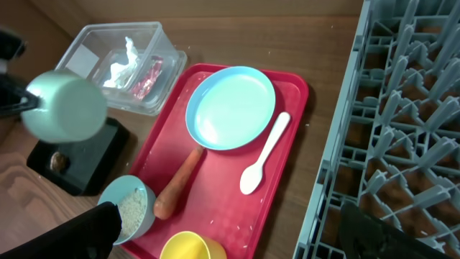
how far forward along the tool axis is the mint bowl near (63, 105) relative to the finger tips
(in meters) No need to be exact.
0.24 m
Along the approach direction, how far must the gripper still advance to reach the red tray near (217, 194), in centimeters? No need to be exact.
25 cm
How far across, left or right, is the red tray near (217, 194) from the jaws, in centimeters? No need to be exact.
left 2 cm
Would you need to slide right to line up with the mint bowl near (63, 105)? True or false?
false
